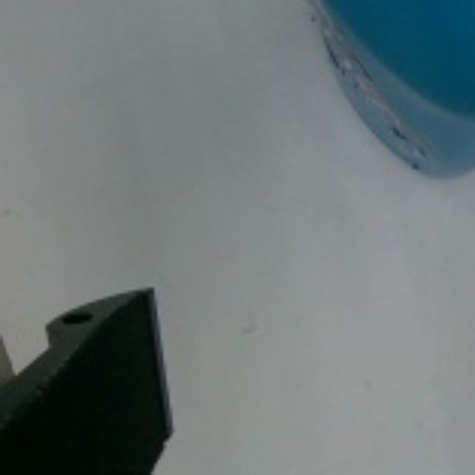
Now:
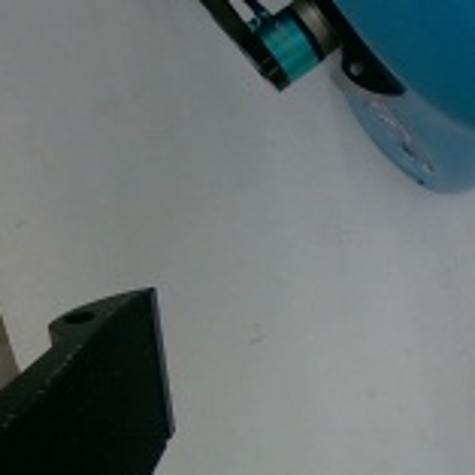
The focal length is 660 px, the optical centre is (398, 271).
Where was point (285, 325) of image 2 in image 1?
[280, 313]
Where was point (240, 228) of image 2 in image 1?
[232, 214]
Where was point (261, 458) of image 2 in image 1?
[257, 448]
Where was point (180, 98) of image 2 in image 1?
[168, 81]
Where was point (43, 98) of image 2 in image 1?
[28, 82]
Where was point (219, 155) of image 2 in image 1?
[209, 140]
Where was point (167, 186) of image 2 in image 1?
[157, 171]
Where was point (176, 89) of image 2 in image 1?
[165, 71]
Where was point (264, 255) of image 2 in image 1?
[257, 242]
